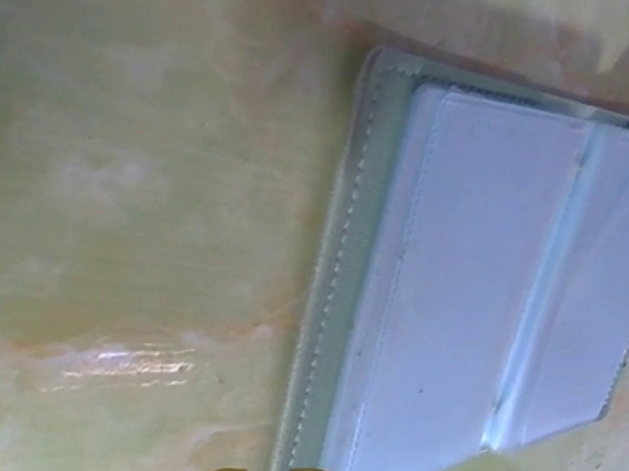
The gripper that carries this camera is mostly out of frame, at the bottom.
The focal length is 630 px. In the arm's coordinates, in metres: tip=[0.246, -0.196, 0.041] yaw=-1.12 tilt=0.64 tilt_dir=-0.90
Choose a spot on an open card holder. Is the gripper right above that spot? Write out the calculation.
Open card holder: at (500, 283)
Spot straight below the gripper: (176, 375)
Offset right in the image ≈ 0.082 m
Offset up in the image ≈ 0.002 m
Image right, in the arm's axes = (cos(yaw), sin(yaw)) = (cos(-1.12), sin(-1.12)) = (0.436, -0.900)
Image up, in the arm's axes = (-sin(yaw), cos(yaw)) = (0.900, 0.436)
Move = offset right × image right + offset up × image up = 0.082 × (0.436, -0.900) + 0.002 × (0.900, 0.436) = (0.038, -0.073) m
Goal = tip + move = (0.246, -0.196) + (0.038, -0.073) = (0.284, -0.269) m
Distance to move = √(0.038² + (-0.073)²) = 0.082 m
Lined up (within 0.02 m)? 0.082 ≥ 0.02, so no
